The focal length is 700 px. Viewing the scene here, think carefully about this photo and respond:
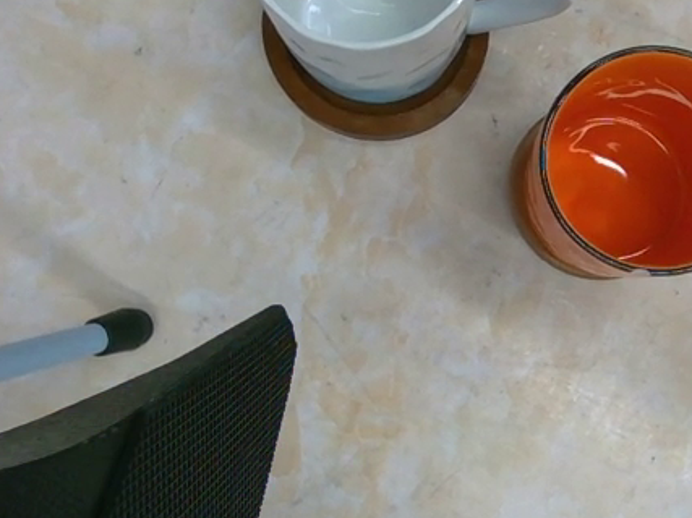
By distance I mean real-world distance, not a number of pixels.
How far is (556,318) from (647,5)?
16.9 centimetres

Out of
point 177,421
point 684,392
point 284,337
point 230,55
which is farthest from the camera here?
point 230,55

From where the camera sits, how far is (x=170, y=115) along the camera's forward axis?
1.184 ft

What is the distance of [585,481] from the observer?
12.91 inches

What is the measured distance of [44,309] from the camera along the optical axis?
36.3cm

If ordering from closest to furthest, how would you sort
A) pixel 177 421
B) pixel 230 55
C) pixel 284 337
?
1. pixel 177 421
2. pixel 284 337
3. pixel 230 55

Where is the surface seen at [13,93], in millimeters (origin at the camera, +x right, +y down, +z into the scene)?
(-155, -80, 370)

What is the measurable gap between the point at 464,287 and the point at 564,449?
93 millimetres

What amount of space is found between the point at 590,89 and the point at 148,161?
0.213 meters

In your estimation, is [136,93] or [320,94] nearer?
[320,94]

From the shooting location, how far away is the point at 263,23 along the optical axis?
0.350 m

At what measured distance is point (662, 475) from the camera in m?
0.323

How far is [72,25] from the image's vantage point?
1.210 feet

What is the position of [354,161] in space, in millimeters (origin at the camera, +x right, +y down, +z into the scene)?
(5, -48, 349)

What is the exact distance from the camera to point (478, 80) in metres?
0.344

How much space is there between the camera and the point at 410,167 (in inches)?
13.60

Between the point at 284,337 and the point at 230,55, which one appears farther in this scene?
the point at 230,55

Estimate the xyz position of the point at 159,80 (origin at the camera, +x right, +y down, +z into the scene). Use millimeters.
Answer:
(-88, -87, 362)

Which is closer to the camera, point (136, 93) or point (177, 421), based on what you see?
point (177, 421)

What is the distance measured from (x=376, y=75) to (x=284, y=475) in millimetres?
191

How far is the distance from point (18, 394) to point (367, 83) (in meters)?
0.218

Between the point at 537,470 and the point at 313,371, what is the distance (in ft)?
0.387

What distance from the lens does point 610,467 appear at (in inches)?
12.86
